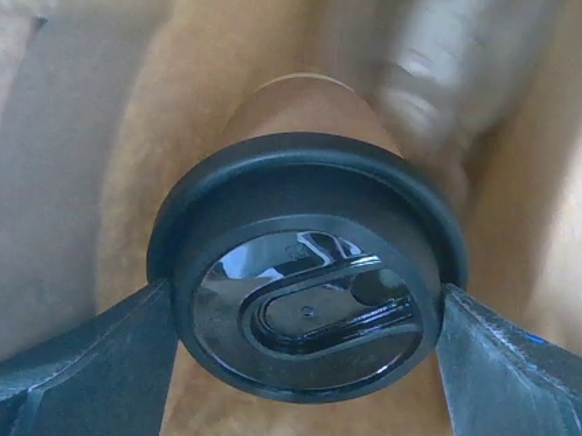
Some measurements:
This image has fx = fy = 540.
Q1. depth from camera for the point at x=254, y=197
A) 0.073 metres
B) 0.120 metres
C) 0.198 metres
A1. B) 0.120 metres

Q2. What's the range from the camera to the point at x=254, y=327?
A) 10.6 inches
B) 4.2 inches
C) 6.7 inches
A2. B) 4.2 inches

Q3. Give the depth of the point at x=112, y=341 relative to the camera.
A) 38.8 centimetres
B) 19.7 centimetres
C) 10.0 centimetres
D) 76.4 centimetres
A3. C) 10.0 centimetres

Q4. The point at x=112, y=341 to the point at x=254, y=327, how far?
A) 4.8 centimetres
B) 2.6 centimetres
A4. B) 2.6 centimetres

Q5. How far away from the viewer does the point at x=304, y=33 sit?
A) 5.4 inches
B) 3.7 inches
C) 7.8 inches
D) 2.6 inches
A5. C) 7.8 inches

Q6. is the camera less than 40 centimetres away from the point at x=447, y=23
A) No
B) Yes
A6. B) Yes

